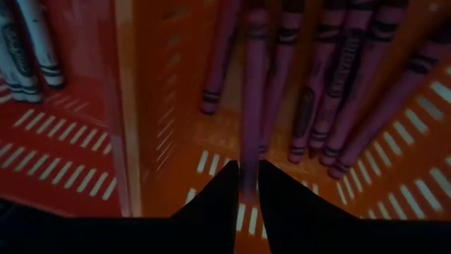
Q1. How much space is there between your fingertips and the orange slotted plastic basket at (394, 190)? Reply in plain English.
A1. Measured from the fingertips, the orange slotted plastic basket at (394, 190) is 0.062 m away.

